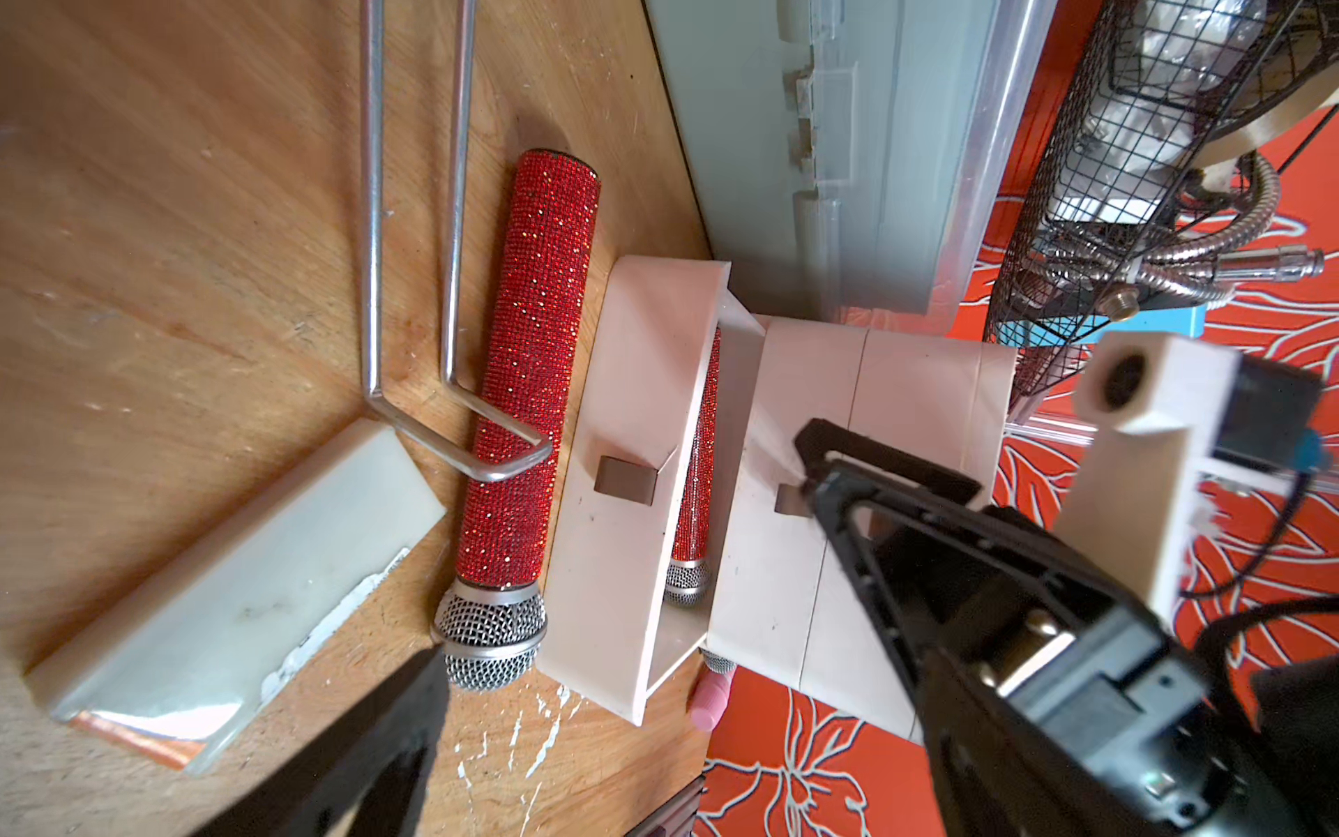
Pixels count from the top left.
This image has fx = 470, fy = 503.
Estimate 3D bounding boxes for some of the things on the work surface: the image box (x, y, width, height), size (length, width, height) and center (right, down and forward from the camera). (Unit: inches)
- white rectangular block: [27, 418, 417, 354], [3.8, 1.7, 0.8], [-5.0, 1.9, 6.2] in

